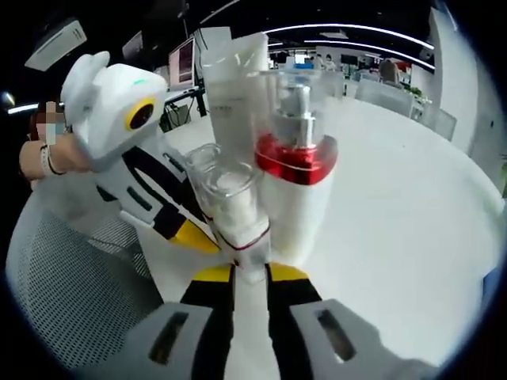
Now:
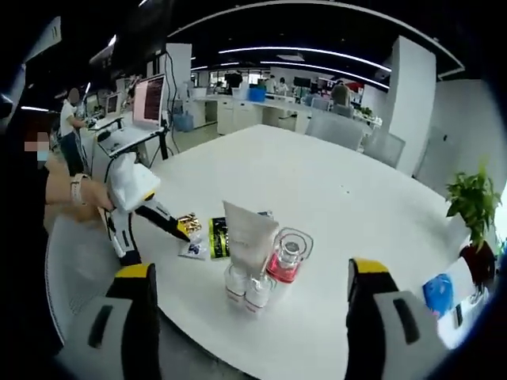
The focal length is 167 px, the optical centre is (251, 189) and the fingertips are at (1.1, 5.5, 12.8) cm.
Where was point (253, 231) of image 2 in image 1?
[236, 79]
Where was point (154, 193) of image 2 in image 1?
[152, 107]
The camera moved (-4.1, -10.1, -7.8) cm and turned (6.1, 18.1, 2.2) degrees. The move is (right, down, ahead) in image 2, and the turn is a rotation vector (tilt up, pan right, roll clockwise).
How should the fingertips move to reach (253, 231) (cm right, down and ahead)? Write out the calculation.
Same point in image 1: (236, 79)
Lens distortion: too large to triangulate
Estimated depth ≈ 16.2 cm
Right of the camera ≈ 0.1 cm
Down from the camera ≈ 4.2 cm
From the fingertips = (right, down, depth) - fingertips = (0.1, 4.2, 16.2) - (1.1, 5.5, 12.8) = (-1.0, -1.3, 3.4) cm
Between the fingers? no
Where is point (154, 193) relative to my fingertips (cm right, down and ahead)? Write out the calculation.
Same point in image 1: (152, 107)
Lens distortion: too large to triangulate
Estimated depth ≈ 22.2 cm
Right of the camera ≈ -14.8 cm
Down from the camera ≈ 0.7 cm
From the fingertips = (right, down, depth) - fingertips = (-14.8, 0.7, 22.2) - (1.1, 5.5, 12.8) = (-15.9, -4.8, 9.4) cm
Between the fingers? no
